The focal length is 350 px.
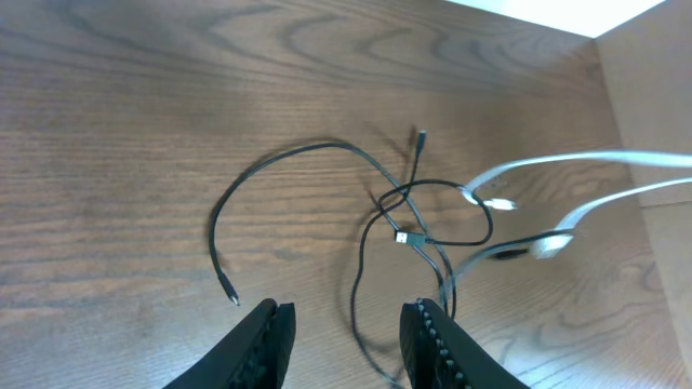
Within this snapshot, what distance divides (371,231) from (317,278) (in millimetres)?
86

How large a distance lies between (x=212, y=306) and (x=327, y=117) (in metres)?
0.23

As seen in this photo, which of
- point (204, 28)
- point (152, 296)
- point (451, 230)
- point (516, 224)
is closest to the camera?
point (152, 296)

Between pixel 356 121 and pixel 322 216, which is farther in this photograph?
pixel 356 121

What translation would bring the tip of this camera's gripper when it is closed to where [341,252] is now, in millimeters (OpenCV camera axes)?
(-7, 30, 293)

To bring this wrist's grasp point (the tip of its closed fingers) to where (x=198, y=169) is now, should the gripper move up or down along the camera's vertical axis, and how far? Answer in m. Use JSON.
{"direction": "up", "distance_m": 0.058}

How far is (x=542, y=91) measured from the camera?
666 millimetres

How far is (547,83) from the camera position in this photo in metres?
0.68

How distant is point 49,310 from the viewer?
0.26 metres

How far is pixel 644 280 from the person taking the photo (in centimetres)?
73.9

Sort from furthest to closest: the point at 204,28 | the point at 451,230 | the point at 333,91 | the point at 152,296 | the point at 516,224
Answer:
the point at 516,224 → the point at 451,230 → the point at 333,91 → the point at 204,28 → the point at 152,296

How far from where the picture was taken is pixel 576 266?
61.7 centimetres

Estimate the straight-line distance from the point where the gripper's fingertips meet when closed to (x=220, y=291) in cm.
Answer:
25.7

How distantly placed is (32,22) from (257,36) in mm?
190

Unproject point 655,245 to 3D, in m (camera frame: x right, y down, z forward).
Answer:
(0.687, 0.114, 0.777)

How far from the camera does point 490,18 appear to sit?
0.62 meters

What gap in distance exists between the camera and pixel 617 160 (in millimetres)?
778

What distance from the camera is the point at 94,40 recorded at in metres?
0.30

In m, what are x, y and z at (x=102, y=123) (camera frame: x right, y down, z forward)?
(-0.209, -0.061, 0.296)

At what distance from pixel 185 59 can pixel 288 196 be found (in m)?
0.17

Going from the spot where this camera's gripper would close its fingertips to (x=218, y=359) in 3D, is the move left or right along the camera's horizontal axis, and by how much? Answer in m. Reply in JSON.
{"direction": "left", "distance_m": 0.022}

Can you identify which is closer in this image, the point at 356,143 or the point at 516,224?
the point at 356,143

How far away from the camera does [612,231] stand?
0.70 meters

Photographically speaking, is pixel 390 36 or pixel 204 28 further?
pixel 390 36

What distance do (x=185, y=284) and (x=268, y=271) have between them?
0.246 feet

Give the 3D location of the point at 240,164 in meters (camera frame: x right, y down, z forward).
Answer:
(-0.107, -0.030, 0.349)

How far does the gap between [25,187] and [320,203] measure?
24.7cm
